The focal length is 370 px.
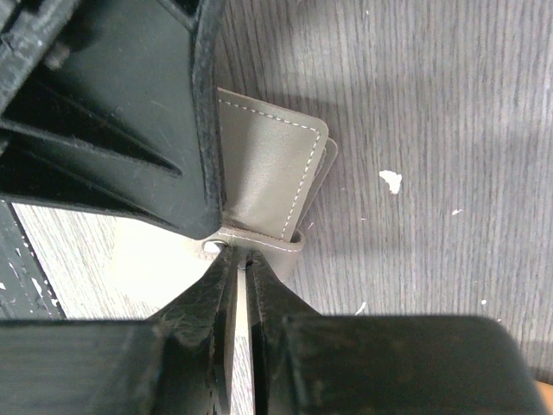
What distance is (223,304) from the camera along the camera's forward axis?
9.2cm

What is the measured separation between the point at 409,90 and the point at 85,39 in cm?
10.3

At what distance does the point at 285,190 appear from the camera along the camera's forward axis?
0.135 meters

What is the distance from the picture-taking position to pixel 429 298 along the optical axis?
0.167 meters

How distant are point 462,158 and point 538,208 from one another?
0.034 m

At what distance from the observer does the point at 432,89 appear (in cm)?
13.1

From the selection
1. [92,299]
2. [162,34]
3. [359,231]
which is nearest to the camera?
[162,34]

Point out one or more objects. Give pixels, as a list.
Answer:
- metal snap [211,249]

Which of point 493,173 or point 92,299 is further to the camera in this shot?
point 92,299

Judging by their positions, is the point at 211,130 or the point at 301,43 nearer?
the point at 211,130

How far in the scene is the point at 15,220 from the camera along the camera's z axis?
0.194 m

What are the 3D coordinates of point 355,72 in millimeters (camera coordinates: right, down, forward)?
(27, -47, 133)

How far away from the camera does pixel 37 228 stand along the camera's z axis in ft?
0.634

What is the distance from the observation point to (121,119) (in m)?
0.090

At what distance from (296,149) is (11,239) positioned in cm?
17.8

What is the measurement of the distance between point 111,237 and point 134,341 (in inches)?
6.65

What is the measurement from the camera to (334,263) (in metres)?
0.168

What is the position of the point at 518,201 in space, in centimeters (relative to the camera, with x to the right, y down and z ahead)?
(8.8, -0.2, 14.2)
